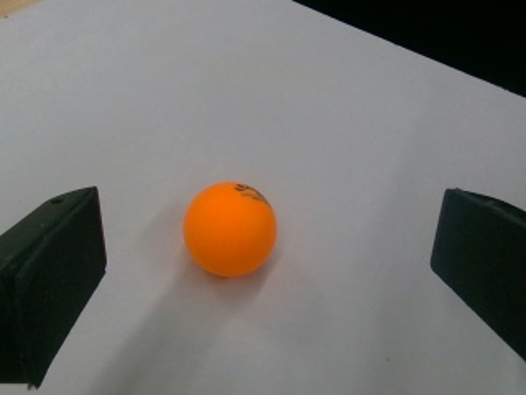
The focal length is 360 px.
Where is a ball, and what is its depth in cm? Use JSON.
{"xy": [230, 227], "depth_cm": 13.9}
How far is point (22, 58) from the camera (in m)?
0.229
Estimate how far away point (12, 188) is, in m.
0.172
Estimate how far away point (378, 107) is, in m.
0.258
